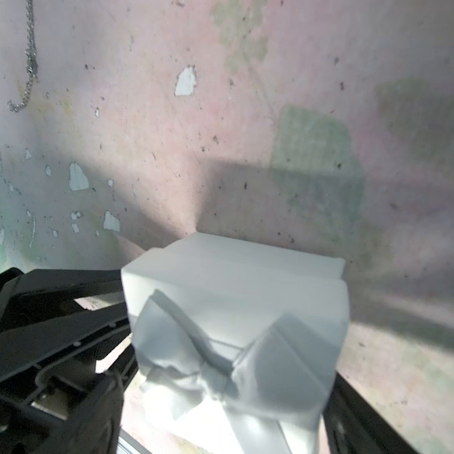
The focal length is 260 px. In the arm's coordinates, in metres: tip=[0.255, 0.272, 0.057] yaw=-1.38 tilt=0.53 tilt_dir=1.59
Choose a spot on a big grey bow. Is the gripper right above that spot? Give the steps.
Big grey bow: at (275, 382)
Spot straight below the gripper: (216, 381)
Gap right in the image ≈ 0.023 m
Gap up in the image ≈ 0.017 m
Image right, in the arm's axes = (cos(yaw), sin(yaw)) = (cos(-1.38), sin(-1.38)) = (0.190, -0.982)
Image up, in the arm's axes = (-sin(yaw), cos(yaw)) = (0.982, 0.190)
Move = gap right × image right + gap up × image up = 0.023 × (0.190, -0.982) + 0.017 × (0.982, 0.190) = (0.021, -0.019) m
Goal = tip + move = (0.255, 0.272) + (0.021, -0.019) = (0.276, 0.253) m
Distance to move = √(0.021² + (-0.019)²) = 0.028 m
Lined up (within 0.02 m)? 0.028 ≥ 0.02, so no
